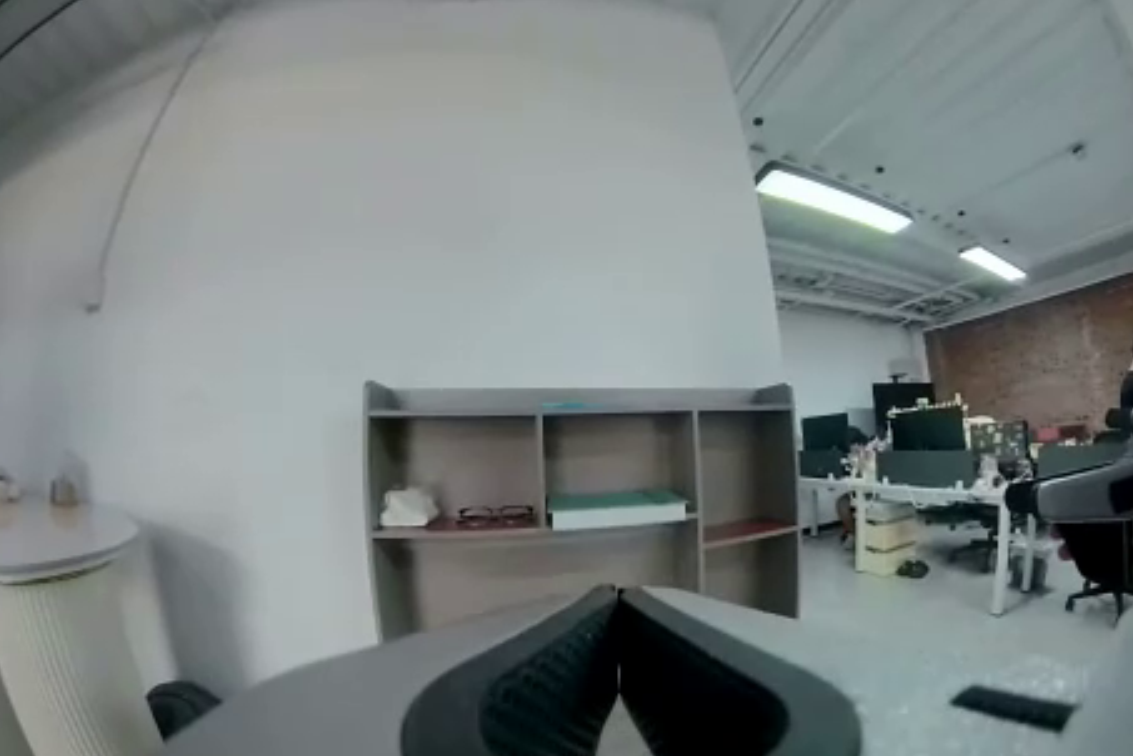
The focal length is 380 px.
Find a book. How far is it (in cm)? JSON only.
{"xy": [621, 511], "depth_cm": 63.4}
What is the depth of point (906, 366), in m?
4.285
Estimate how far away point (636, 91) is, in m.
0.939
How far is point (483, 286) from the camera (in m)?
0.785
